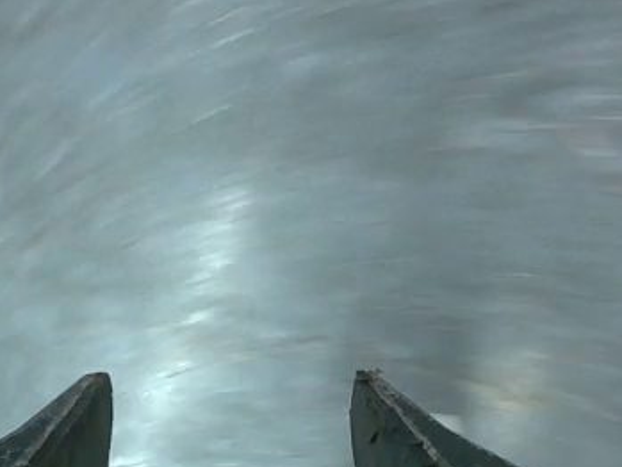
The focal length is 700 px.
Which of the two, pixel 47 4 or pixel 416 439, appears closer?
pixel 416 439

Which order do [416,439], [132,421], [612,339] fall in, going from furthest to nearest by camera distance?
1. [132,421]
2. [612,339]
3. [416,439]

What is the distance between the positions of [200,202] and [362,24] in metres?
0.083

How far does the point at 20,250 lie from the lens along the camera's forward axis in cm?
26.4

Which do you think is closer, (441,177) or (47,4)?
(441,177)

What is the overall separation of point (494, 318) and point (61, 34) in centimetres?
19.0

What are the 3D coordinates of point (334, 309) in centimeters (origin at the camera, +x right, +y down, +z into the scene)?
(0.8, 2.7, 24.3)

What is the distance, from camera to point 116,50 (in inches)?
10.31

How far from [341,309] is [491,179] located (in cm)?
6.5

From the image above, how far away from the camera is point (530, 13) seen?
23.9 centimetres

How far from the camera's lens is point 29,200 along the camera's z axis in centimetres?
26.5

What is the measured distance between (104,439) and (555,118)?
174mm

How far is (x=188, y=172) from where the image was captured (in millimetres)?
255

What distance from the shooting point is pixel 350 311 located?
24.2cm

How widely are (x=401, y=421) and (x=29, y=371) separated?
197 mm

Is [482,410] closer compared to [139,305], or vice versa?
[482,410]

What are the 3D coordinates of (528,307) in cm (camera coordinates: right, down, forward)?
(7.0, 2.5, 23.3)

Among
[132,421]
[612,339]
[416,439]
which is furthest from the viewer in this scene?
[132,421]

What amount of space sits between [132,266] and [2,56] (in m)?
0.099

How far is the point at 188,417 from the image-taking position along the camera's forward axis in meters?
0.250

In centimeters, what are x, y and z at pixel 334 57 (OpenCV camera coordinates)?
(0.7, -6.0, 24.8)

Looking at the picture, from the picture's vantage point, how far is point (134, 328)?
0.836ft

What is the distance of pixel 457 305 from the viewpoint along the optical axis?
237mm
